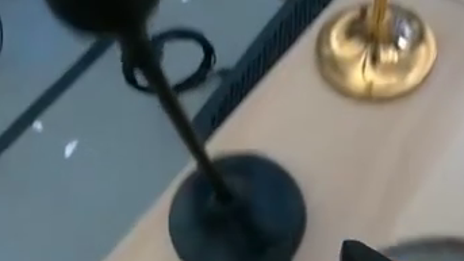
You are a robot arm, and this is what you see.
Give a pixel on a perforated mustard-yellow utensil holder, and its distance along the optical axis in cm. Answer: no perforated mustard-yellow utensil holder in view
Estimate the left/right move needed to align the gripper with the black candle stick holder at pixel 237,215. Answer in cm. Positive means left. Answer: 2.6
